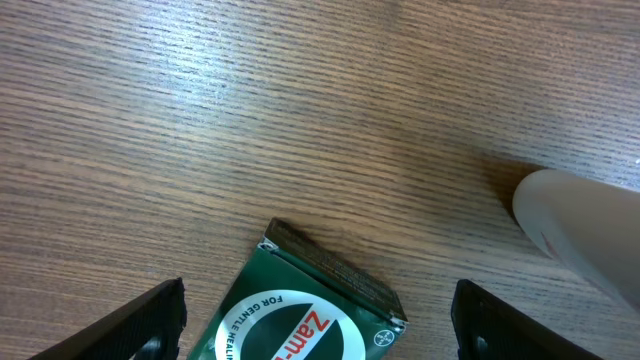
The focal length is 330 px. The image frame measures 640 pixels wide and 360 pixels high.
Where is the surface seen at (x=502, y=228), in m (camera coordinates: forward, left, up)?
(0.137, -0.076, -0.020)

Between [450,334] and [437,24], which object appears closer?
[437,24]

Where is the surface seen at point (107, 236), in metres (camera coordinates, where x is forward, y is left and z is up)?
(0.140, 0.094, -0.024)

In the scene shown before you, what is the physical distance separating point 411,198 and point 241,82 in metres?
0.083

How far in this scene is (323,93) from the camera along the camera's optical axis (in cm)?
12.7

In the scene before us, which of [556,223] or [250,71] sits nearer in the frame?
[556,223]

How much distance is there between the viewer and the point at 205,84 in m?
0.127

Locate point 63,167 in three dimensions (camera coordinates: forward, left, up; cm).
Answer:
(13.4, 10.8, 0.5)

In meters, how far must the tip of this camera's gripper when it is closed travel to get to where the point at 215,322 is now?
0.050

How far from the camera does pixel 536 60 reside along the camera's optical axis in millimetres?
123

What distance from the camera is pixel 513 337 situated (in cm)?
6.6

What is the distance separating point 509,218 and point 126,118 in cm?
16.3

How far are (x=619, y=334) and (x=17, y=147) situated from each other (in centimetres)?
27.5

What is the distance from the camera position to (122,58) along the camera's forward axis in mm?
125

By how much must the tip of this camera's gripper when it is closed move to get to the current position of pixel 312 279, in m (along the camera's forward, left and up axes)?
(0.018, 0.003, -0.001)

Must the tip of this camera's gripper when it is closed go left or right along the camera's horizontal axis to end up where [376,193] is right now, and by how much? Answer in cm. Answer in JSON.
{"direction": "right", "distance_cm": 2.3}

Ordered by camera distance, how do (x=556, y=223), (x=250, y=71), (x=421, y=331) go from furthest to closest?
(x=421, y=331)
(x=250, y=71)
(x=556, y=223)

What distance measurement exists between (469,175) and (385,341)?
0.239 ft

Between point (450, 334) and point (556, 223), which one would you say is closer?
point (556, 223)

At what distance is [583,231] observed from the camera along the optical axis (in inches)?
3.63

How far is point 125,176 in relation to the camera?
0.442 feet

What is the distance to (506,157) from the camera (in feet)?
0.430

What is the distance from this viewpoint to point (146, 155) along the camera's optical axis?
13.3 cm

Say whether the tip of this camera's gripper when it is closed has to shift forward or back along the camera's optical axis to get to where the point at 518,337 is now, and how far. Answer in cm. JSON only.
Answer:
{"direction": "back", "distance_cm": 3.0}

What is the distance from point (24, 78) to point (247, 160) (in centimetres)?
9.3

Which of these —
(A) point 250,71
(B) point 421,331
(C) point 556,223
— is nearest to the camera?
(C) point 556,223
